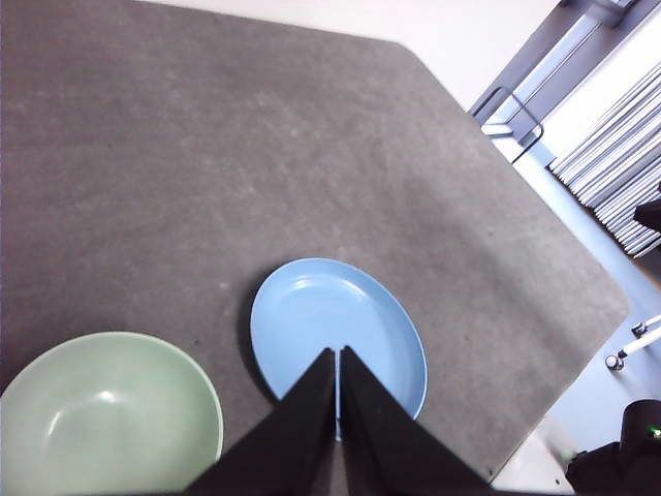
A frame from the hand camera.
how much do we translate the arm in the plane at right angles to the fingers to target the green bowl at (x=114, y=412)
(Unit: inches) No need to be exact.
left 7 and down 7

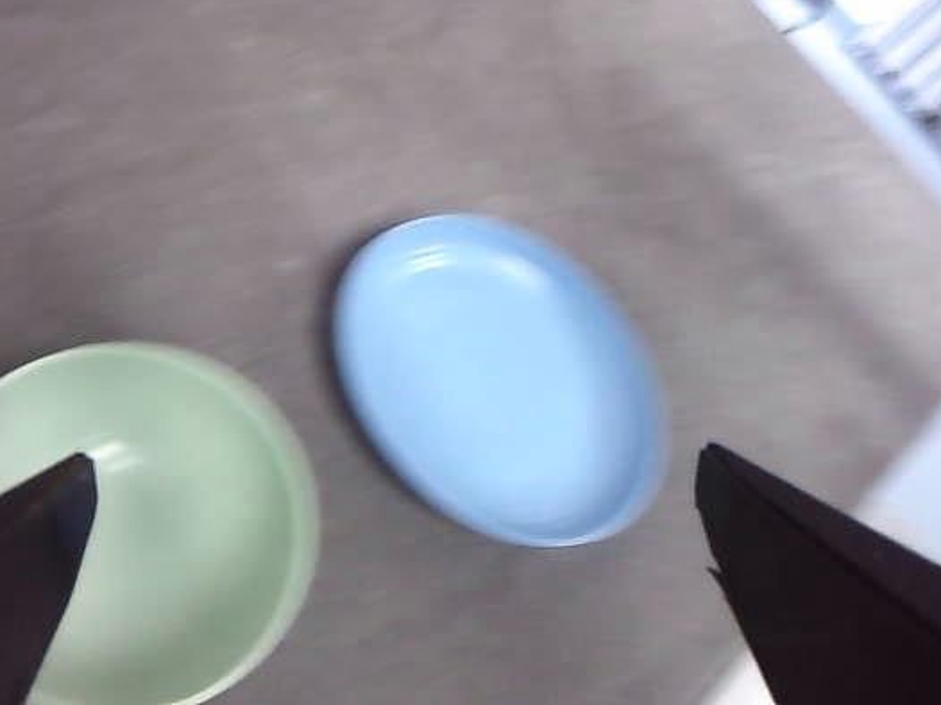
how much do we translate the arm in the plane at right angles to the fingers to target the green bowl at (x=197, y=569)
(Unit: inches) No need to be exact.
left 3 and down 6

